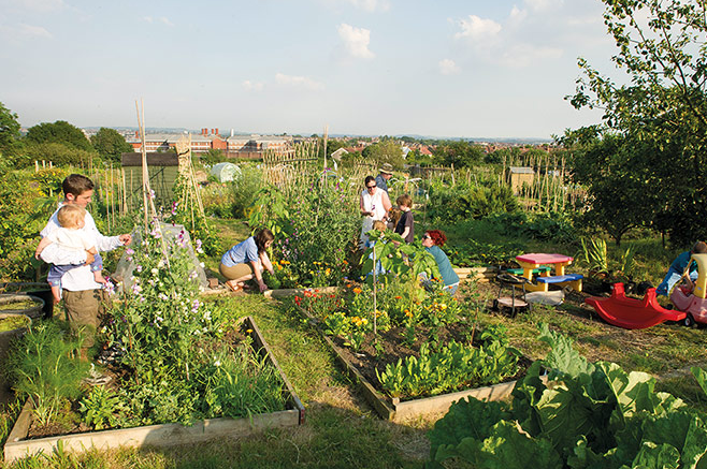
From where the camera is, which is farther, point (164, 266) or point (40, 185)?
point (40, 185)

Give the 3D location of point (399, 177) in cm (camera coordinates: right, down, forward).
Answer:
(163, -203, 1697)

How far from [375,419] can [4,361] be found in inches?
105

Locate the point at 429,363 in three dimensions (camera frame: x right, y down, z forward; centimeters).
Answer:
(61, 104, 381)

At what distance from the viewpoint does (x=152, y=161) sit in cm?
1048

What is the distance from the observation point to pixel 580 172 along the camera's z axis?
8149 millimetres

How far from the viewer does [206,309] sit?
4190 millimetres

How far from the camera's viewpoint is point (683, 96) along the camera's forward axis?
667cm

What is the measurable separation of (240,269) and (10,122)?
390 centimetres

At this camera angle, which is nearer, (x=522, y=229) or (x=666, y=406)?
(x=666, y=406)

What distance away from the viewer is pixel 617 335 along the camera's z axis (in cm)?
538

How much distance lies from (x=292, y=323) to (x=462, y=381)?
2.10m

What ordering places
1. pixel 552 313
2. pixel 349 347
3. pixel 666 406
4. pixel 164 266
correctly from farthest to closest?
1. pixel 552 313
2. pixel 349 347
3. pixel 164 266
4. pixel 666 406

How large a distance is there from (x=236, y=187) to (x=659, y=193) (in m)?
11.4

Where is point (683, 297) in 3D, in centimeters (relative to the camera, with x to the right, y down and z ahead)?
(398, 76, 570)

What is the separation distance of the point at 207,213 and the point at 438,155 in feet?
165

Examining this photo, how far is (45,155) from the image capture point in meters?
36.9

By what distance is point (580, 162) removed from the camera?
8127 mm

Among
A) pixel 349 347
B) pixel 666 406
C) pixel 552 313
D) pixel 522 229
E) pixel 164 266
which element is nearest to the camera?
pixel 666 406

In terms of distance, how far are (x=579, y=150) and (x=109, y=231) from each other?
850 centimetres

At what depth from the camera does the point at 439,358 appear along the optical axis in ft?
12.8

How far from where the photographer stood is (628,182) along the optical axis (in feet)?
23.3
